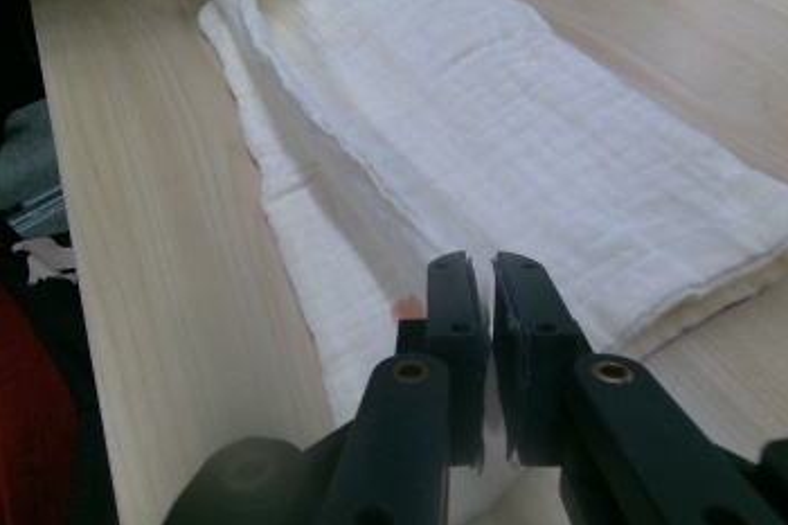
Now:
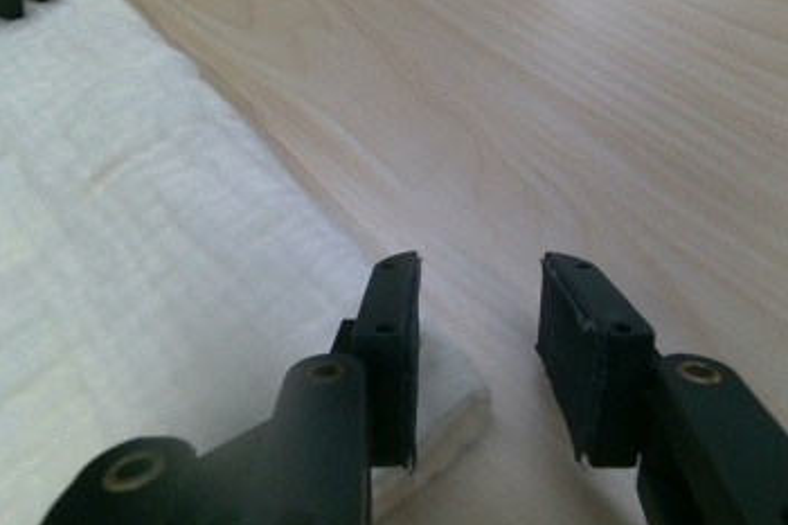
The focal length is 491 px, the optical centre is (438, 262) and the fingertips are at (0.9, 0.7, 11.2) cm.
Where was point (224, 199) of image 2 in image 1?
[567, 81]
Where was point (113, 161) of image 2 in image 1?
[468, 49]
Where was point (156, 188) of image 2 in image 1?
[510, 68]
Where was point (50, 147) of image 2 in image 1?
[409, 38]
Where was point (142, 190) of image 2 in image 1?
[497, 69]
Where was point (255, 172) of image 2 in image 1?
[591, 64]
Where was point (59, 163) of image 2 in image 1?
[419, 49]
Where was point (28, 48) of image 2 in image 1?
out of view
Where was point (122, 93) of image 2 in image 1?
[464, 5]
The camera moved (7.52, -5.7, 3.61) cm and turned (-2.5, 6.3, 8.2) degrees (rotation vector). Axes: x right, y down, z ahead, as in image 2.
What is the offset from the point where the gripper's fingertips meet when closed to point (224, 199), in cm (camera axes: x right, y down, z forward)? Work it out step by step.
In image 1: (567, 81)
Lens distortion: small
Corrected for the turn = (567, 81) rotated by (2.5, -6.3, -8.2) degrees = (484, 47)
Disparity in x = 484 - 224 = 260 px
Pixels from centre = 484 - 438 = 46 px
Depth = (focal length * move right - pixels from centre * move ahead) / disparity = (491 * 7.52 - 46 * 3.61) / 260 = (3692.32 - 166.06) / 260 = 3526.26 / 260 = 13.6 cm
Right of the camera = (x - centre x) * depth / focal length = (224 - 438) * 13.6 / 491 = -5.9 cm
Down from the camera = (y - centre y) * depth / focal length = (199 - 262) * 13.6 / 491 = -1.7 cm
Offset = (right, down, depth) - fingertips = (-5.9, -1.7, 13.6) - (0.9, 0.7, 11.2) = (-6.8, -2.4, 2.4) cm
If I closed now, would that point be between the fingertips? no
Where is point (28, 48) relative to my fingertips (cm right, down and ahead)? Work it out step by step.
In image 1: out of view, so can't triangulate
Depth by eye: about 19.7 cm
Right of the camera: about -16.6 cm
Down from the camera: about -8.7 cm
Offset = (right, down, depth) - fingertips = (-16.6, -8.7, 19.7) - (0.9, 0.7, 11.2) = (-17.5, -9.4, 8.5) cm
If I closed now, would that point be between the fingertips? no
